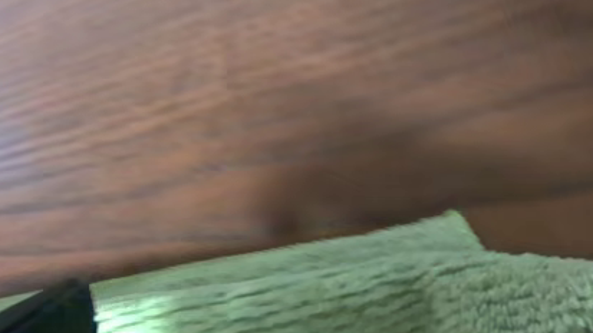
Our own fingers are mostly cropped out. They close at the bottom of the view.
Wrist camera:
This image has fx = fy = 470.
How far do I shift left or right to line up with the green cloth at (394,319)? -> 2.1cm right
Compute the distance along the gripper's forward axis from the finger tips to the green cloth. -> 2.1cm
